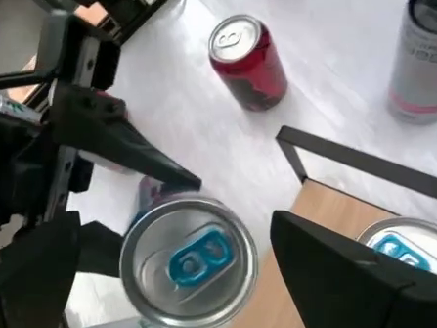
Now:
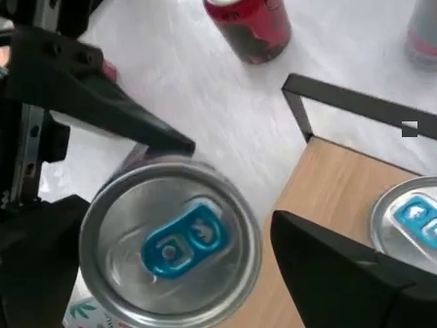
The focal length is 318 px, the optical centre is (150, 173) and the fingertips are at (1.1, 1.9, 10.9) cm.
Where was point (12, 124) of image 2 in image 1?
[51, 161]
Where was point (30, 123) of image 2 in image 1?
[65, 160]
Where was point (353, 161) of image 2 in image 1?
[343, 202]
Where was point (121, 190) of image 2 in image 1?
[153, 218]
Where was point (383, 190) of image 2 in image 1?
[366, 226]
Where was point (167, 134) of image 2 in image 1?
[180, 173]
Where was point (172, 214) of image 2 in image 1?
[191, 237]
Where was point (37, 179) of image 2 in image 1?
[65, 206]
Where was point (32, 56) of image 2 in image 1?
[74, 109]
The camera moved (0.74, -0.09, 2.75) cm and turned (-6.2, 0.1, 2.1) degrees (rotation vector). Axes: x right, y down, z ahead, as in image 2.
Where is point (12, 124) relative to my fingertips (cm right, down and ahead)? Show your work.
Same point in image 1: (51, 161)
Lens distortion: small
Without the rotation = (51, 161) rotated by (6.2, -0.1, -2.1) degrees = (48, 130)
Parallax in x = 48 − 12 = 36 px
Pixels from centre = 48 − 150 = -102 px
Depth = (focal length × move right − pixels from centre × move ahead) / parallax = (318 × 0.74 − (-102) × 2.75) / 36 = (235.32 − (-280.5)) / 36 = 515.82 / 36 = 14.3 cm
Right of the camera = (x − centre x) × depth / focal length = (12 − 150) × 14.3 / 318 = -6.2 cm
Down from the camera = (y − centre y) × depth / focal length = (124 − 173) × 14.3 / 318 = -2.2 cm
Offset = (right, down, depth) − fingertips = (-6.2, -2.2, 14.3) − (1.1, 1.9, 10.9) = (-7.3, -4.1, 3.4) cm
Between the fingers? no
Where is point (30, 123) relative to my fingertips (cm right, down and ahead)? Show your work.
Same point in image 1: (65, 160)
Lens distortion: small
Without the rotation = (65, 160) rotated by (6.2, -0.1, -2.1) degrees = (63, 128)
Parallax in x = 63 − 30 = 33 px
Pixels from centre = 63 − 150 = -87 px
Depth = (focal length × move right − pixels from centre × move ahead) / parallax = (318 × 0.74 − (-87) × 2.75) / 33 = (235.32 − (-239.25)) / 33 = 474.57 / 33 = 14.4 cm
Right of the camera = (x − centre x) × depth / focal length = (30 − 150) × 14.4 / 318 = -5.4 cm
Down from the camera = (y − centre y) × depth / focal length = (123 − 173) × 14.4 / 318 = -2.3 cm
Offset = (right, down, depth) − fingertips = (-5.4, -2.3, 14.4) − (1.1, 1.9, 10.9) = (-6.5, -4.2, 3.5) cm
Between the fingers? no
